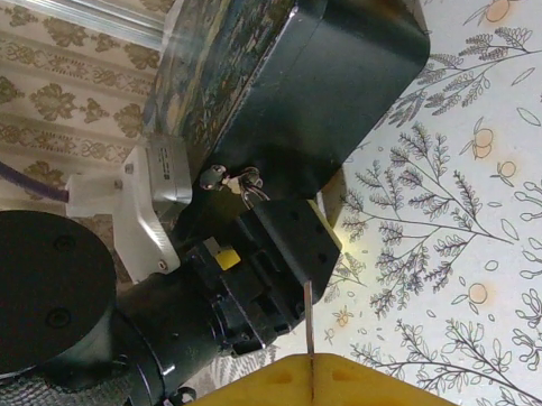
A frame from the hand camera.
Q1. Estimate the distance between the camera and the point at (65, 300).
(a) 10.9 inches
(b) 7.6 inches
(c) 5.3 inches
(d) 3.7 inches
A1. c

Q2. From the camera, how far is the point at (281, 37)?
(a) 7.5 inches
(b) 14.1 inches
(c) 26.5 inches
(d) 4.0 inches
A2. a

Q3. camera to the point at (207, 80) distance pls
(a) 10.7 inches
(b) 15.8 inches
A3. a

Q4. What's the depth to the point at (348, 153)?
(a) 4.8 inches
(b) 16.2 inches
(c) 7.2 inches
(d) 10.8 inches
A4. d

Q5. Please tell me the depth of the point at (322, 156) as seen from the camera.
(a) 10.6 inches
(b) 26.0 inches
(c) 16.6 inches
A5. a

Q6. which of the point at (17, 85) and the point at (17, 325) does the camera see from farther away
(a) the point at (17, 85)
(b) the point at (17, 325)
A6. a

